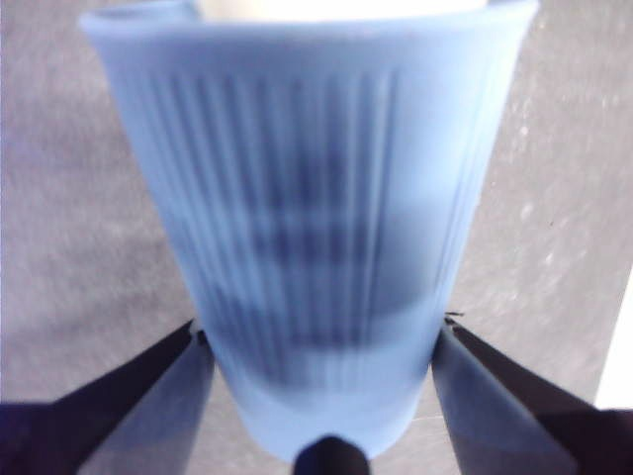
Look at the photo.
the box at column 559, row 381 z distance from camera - Box not found
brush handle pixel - Not in the image
more remote of pixel column 23, row 57 and pixel column 223, row 438 - Pixel column 223, row 438
viewer distance to pixel column 609, row 100 - 42.7 centimeters
